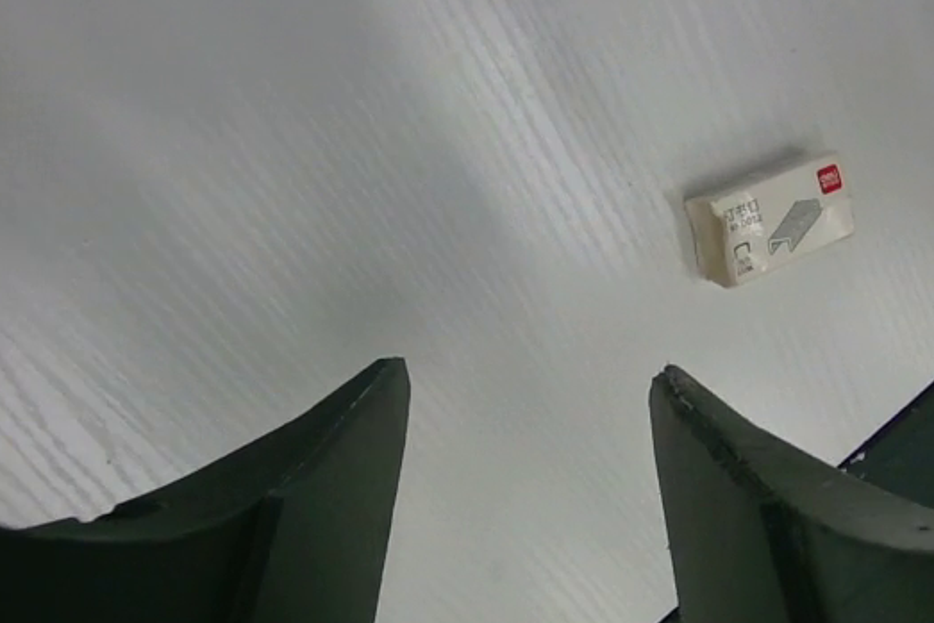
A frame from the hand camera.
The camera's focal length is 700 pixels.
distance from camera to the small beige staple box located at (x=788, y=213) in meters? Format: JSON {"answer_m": 0.225}
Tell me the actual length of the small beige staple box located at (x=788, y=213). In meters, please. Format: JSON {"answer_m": 0.054}
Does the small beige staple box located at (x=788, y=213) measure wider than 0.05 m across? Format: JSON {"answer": false}
